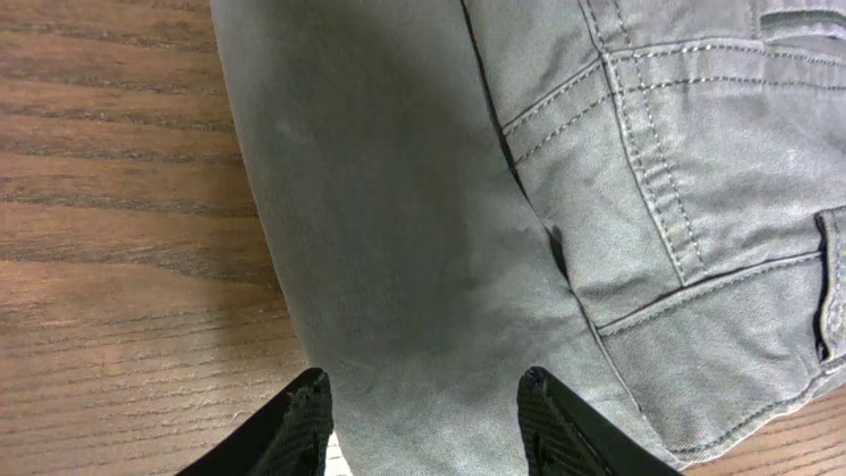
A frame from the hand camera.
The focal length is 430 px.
Relative to the end effector, the grey cloth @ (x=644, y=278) falls on the right.
